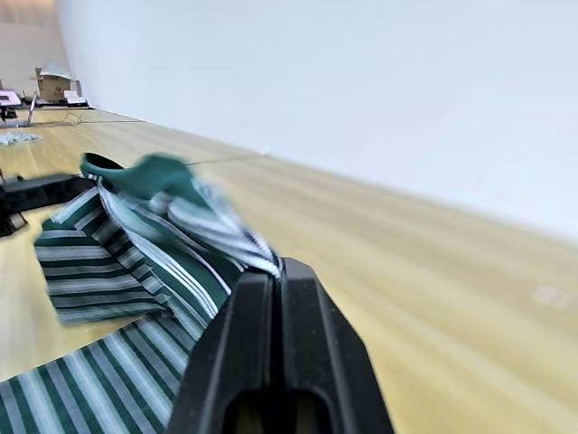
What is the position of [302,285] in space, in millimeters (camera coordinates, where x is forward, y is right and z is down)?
(72, 3, 14)

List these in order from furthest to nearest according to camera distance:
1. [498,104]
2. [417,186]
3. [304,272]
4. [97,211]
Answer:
1. [417,186]
2. [498,104]
3. [97,211]
4. [304,272]

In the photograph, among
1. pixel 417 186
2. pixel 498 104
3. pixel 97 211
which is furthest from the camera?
pixel 417 186

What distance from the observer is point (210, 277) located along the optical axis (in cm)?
11.2

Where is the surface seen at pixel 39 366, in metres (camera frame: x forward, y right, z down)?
(0.211, -0.196, 0.105)

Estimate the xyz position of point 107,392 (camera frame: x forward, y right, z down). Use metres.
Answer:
(0.194, -0.129, 0.114)

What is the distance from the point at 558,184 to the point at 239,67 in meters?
0.79

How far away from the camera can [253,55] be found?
2.464 ft

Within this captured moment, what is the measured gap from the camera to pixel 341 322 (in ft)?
0.21

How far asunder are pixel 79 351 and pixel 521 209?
62.5 cm

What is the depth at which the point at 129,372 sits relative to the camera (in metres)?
0.21

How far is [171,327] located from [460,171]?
529 millimetres

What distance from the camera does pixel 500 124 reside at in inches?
17.13

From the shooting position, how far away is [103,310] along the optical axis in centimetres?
24.3

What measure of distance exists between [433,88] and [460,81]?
0.139 ft

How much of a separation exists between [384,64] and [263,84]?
366 mm

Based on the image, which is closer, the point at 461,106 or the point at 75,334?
the point at 75,334

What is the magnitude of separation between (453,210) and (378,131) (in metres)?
0.22

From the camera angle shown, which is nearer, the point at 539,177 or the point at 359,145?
the point at 539,177

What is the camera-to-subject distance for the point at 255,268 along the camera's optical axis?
82 millimetres

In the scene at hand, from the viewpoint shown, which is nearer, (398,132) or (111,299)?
(111,299)

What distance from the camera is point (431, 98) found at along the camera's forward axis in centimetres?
48.8

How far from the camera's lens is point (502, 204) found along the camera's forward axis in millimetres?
479
